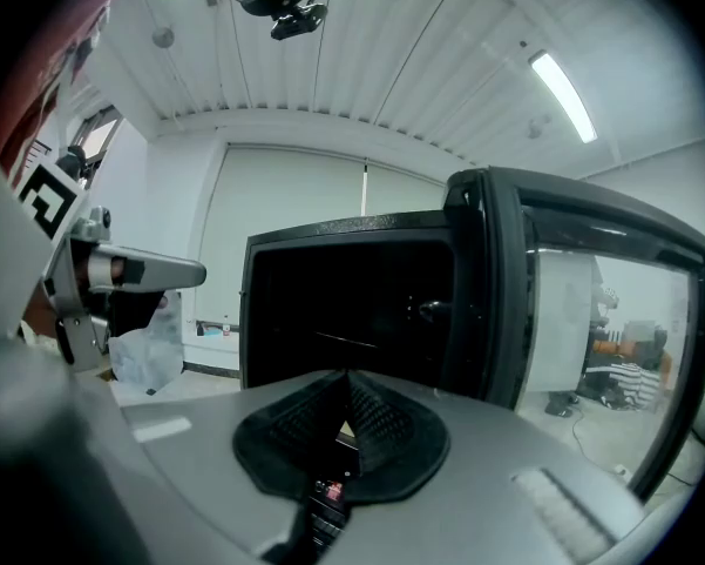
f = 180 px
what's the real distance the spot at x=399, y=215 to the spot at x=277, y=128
About 225cm, straight-line.
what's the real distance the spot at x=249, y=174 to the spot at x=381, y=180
About 156cm, straight-line.
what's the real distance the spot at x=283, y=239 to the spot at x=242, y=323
About 18cm, straight-line.
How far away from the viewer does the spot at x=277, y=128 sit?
The depth is 148cm.
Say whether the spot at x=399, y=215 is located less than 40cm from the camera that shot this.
Yes
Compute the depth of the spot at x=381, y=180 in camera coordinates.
Roughly 200cm.
